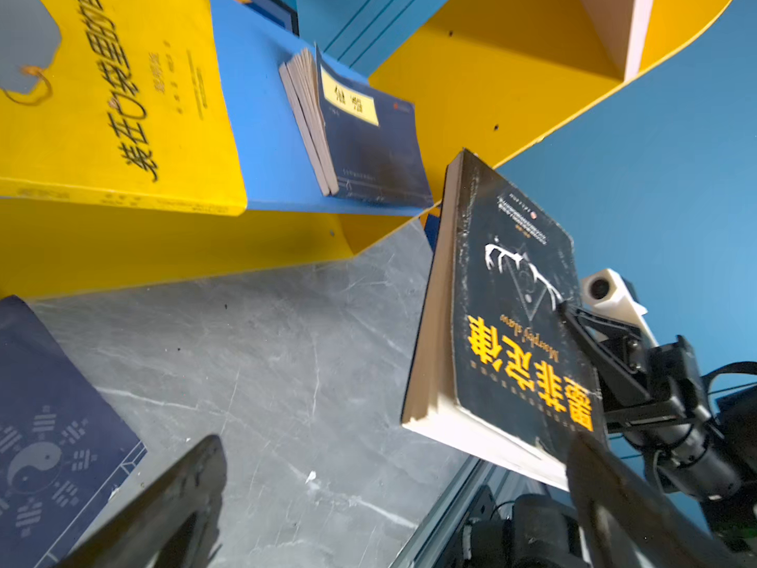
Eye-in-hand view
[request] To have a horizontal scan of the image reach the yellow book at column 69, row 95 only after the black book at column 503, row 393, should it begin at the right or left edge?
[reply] Right
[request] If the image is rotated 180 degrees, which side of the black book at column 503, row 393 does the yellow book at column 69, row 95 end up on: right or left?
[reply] Right
